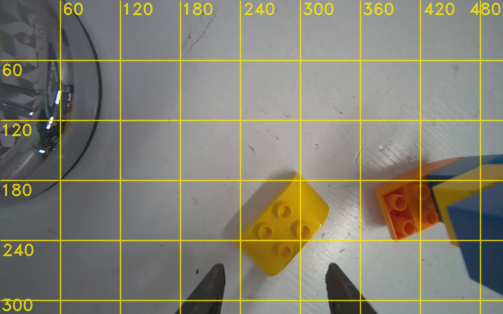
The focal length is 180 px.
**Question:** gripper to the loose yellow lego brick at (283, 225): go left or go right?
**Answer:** Right

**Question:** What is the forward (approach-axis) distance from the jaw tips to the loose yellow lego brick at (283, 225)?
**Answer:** 0.018 meters

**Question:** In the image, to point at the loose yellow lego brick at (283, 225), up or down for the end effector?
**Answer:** Up

